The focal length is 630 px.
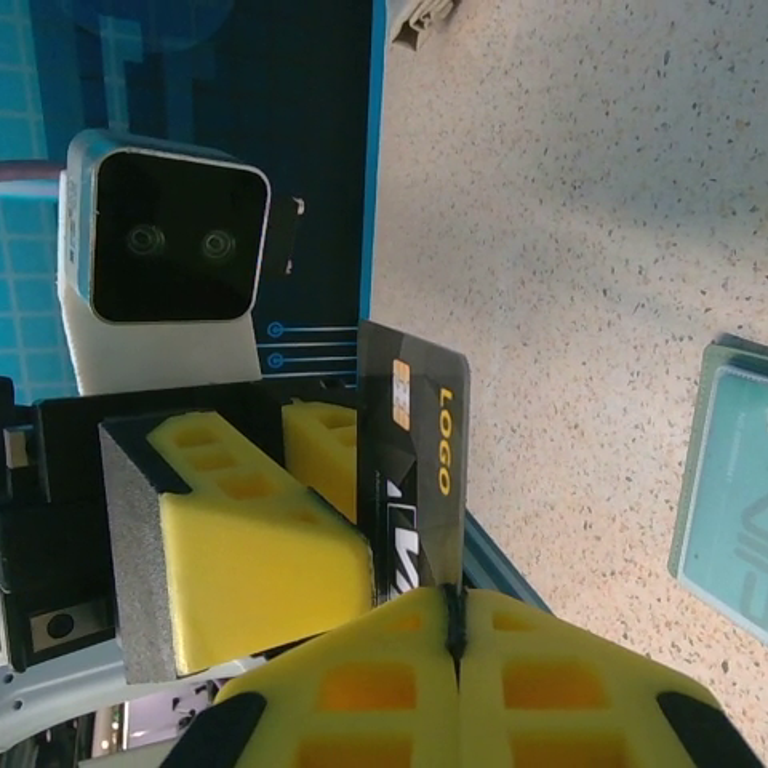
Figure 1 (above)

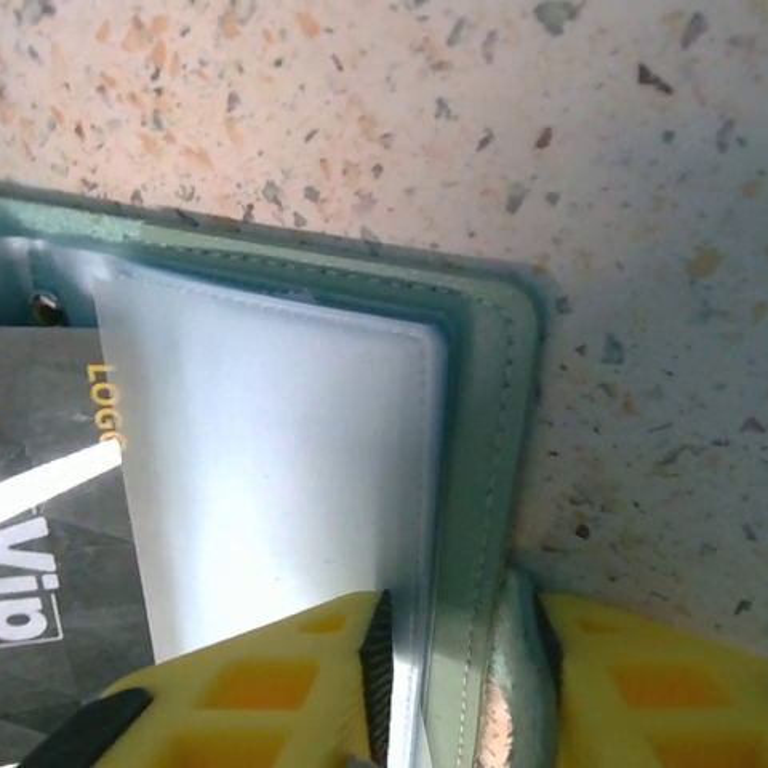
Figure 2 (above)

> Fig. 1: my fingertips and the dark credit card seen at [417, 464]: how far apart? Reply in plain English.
24 mm away.
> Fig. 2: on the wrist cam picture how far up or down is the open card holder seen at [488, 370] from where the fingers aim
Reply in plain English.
It's 39 mm up.
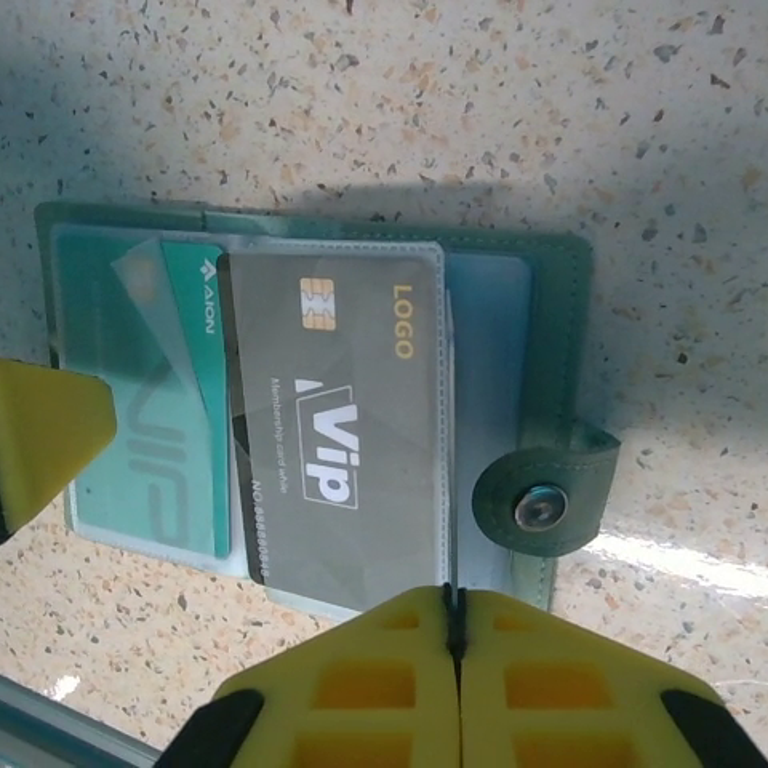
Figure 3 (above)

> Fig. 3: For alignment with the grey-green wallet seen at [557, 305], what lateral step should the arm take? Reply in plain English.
Roughly 22 mm to the right.
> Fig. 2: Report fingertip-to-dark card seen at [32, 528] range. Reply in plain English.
Close to 72 mm.
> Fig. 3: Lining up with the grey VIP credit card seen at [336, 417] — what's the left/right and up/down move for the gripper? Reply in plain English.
Jog 27 mm to the left and 4 mm up.
